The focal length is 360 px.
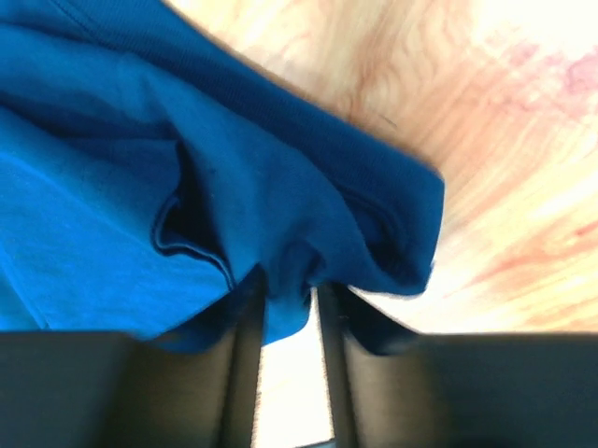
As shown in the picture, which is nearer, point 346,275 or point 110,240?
point 346,275

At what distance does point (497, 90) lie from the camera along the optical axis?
9.1 centimetres

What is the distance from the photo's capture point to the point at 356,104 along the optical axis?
0.335 ft

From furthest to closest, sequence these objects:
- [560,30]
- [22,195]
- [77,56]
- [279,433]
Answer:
[279,433] → [22,195] → [77,56] → [560,30]

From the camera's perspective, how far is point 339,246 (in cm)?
11.8

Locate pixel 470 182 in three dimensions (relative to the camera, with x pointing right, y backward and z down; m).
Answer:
(0.053, -0.108, -0.012)

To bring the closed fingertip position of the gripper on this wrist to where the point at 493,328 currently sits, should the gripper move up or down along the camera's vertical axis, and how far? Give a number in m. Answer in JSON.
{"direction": "down", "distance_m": 0.022}

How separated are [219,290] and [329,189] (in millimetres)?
76

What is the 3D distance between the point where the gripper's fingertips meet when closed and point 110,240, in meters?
0.078

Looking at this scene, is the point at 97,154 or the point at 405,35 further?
the point at 97,154

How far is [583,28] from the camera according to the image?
7.9 centimetres

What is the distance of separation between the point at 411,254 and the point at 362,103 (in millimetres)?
52

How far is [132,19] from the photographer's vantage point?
0.099 meters

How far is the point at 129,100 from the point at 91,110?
1.6 centimetres

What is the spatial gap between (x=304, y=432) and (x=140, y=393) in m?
0.265

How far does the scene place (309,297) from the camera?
135 millimetres

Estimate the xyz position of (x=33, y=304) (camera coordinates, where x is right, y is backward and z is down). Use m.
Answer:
(-0.138, -0.188, 0.043)

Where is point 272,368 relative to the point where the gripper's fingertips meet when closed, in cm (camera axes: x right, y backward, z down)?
(-1.2, -6.2, 6.5)

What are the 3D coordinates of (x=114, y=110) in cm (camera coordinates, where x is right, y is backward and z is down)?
(-5.7, -11.4, -3.6)

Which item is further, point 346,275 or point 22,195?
point 22,195

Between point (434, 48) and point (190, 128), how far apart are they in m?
0.071

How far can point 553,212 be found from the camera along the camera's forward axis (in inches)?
4.23

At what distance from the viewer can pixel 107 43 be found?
10.4cm

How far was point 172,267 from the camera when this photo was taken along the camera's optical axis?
154mm

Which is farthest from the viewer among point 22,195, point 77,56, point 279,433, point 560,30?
point 279,433

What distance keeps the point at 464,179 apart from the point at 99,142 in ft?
0.385

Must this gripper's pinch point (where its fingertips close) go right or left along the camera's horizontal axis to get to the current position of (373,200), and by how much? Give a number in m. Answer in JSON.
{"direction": "right", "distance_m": 0.026}
